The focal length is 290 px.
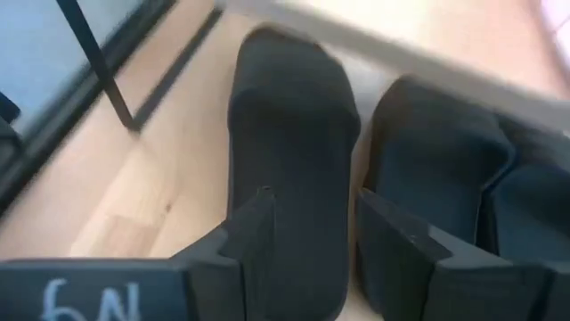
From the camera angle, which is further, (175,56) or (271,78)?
(175,56)

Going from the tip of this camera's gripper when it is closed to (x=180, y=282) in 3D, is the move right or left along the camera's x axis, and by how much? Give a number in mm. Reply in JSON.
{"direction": "left", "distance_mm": 25}

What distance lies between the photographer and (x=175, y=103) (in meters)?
0.258

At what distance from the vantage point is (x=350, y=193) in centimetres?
23.9

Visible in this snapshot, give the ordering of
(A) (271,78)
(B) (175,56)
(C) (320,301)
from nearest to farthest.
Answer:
(C) (320,301) < (A) (271,78) < (B) (175,56)

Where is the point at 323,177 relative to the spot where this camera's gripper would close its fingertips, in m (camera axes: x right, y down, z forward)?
(0.018, -0.006, 0.108)

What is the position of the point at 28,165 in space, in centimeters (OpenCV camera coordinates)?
(-17.8, 0.3, 19.9)

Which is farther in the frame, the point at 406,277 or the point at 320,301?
the point at 320,301

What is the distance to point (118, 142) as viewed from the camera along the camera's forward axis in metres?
0.230

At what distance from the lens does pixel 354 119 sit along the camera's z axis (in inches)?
9.09

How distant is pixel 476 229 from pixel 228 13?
0.326 metres

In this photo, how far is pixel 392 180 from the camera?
225 mm

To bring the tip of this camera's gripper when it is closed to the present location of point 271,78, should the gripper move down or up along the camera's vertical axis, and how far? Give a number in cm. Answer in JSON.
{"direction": "up", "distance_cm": 8.3}

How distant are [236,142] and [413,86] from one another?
0.179 meters

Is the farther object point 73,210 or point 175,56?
point 175,56

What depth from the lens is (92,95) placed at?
23.7cm

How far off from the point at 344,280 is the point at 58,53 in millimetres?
302

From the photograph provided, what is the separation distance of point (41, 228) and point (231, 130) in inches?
5.58

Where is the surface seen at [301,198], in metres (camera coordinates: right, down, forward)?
(0.012, 0.027, 0.211)

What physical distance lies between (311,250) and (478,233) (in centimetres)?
13.7

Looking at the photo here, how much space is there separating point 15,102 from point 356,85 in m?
0.298

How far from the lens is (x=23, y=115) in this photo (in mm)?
215

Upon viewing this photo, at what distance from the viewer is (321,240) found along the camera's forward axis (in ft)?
0.663

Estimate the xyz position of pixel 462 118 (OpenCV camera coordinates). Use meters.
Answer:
(0.158, -0.038, 0.257)

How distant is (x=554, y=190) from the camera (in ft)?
0.788

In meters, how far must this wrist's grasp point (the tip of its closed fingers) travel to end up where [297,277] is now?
0.098

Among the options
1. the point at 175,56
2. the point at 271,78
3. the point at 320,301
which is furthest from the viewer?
the point at 175,56
